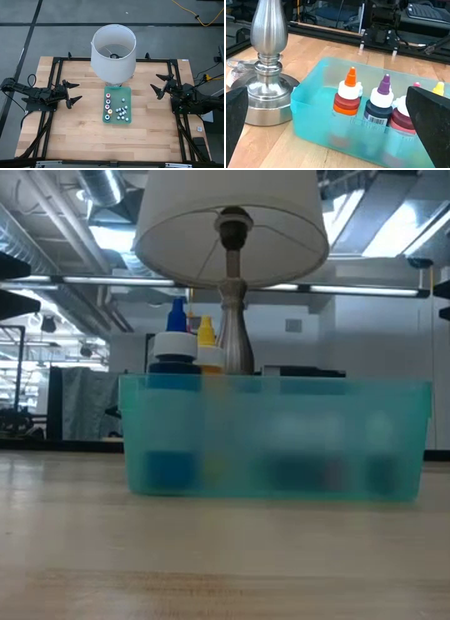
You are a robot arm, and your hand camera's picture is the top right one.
Sideways, where's the bottles at pixel (381, 102) compared to the fingertips?
=> 8.4 cm to the right
find the forward offset of the bottles at pixel (381, 102) from the fingertips along the gripper's pointing direction
=> 14.9 cm
As the gripper's camera sees it, which way, up or down, to aim at the bottles at pixel (381, 102)?
=> down
